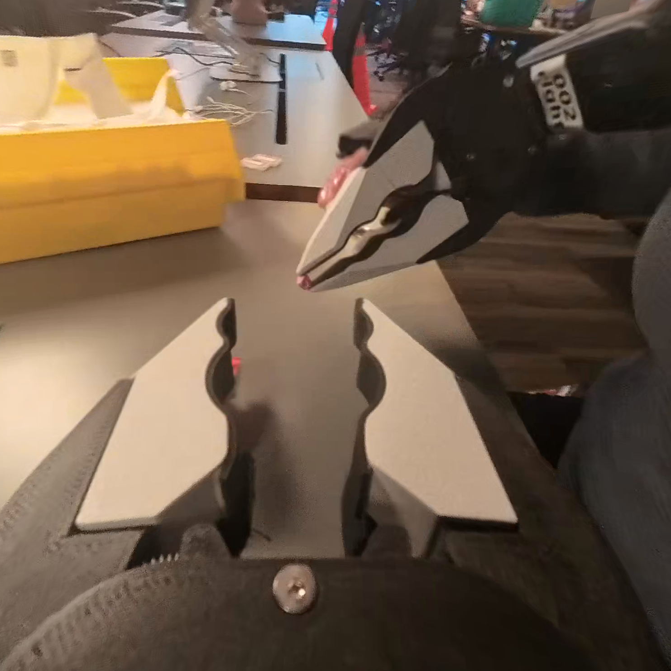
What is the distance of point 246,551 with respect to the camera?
0.16 meters

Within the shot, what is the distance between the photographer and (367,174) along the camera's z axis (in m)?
0.20

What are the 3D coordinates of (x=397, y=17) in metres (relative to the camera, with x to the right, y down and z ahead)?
(0.676, -3.790, 4.487)

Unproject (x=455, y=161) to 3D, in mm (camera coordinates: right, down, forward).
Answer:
(65, -98, 215)

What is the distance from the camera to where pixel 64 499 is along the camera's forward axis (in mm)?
60

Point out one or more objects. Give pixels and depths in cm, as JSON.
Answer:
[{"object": "table", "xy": [101, 295], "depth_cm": 27.2}, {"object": "yellow bin", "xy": [44, 196], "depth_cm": 26.2}]

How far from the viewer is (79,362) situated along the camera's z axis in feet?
0.73

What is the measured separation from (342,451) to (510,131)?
20.4cm

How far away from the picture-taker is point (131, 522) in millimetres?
58

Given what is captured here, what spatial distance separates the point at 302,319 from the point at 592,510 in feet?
0.73

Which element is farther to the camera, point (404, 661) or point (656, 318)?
point (656, 318)

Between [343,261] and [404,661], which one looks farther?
[343,261]

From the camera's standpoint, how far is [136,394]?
0.08 meters

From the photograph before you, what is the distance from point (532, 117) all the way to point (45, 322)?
13.37 inches

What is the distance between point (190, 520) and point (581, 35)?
0.797ft

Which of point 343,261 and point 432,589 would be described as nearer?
point 432,589

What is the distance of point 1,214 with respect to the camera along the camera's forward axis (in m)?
0.26

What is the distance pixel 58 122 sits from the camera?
315 mm
